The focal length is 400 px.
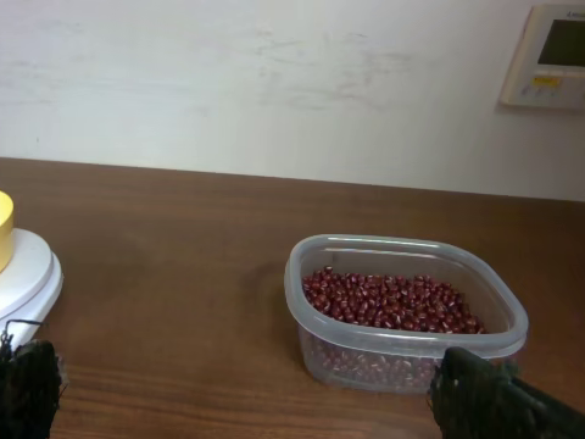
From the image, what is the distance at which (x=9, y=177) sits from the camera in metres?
0.534

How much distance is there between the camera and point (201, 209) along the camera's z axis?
0.513m

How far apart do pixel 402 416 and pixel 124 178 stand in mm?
479

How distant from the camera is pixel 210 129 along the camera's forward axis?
1.944ft

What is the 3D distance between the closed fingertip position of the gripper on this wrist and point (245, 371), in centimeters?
22.2

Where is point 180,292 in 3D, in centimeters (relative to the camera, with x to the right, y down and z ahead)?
(-10.6, 6.9, 36.8)

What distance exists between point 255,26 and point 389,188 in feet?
1.025

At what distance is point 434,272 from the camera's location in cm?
35.2

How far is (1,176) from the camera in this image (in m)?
0.535

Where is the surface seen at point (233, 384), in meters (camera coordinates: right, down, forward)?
(-0.044, 0.121, 0.287)

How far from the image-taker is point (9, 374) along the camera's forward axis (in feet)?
0.233

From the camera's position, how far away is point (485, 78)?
57.5 cm

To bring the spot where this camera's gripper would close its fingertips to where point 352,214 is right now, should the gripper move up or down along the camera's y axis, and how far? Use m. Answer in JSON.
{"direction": "up", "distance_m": 0.042}

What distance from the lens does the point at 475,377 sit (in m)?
0.084

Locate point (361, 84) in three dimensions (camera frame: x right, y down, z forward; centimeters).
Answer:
(9.6, -19.1, 57.2)

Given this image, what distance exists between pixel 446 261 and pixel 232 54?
0.392 meters

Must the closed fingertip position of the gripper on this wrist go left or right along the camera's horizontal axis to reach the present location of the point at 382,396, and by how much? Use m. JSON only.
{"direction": "right", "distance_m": 0.075}

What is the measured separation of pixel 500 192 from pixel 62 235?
63.6cm

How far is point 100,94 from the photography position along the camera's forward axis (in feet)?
1.827

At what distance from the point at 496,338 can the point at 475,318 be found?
56mm

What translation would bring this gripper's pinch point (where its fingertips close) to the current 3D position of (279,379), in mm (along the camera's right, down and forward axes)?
(0, 85, 202)

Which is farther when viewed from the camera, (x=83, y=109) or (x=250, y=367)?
(x=83, y=109)

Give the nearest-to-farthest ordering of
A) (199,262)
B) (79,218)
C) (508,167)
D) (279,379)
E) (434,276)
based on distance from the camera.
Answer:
(279,379)
(434,276)
(199,262)
(79,218)
(508,167)

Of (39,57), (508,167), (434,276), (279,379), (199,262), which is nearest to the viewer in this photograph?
(279,379)

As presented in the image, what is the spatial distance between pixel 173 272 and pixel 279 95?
312mm

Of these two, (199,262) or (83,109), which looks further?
(83,109)

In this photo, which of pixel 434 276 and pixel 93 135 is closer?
pixel 434 276
